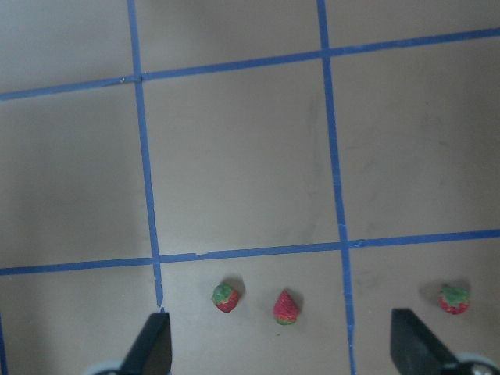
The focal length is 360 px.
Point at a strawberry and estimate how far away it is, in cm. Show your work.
Position in the image: (454, 300)
Endpoints: (454, 287), (454, 314)
Apparent span = 314 - 287 = 27 px
Actual span: about 3.1 cm
Depth = focal length * actual span / apparent span = 360 * 3.1 / 27 = 41.3 cm
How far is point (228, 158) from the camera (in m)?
0.464
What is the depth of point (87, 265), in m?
0.487
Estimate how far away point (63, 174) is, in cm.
48.6
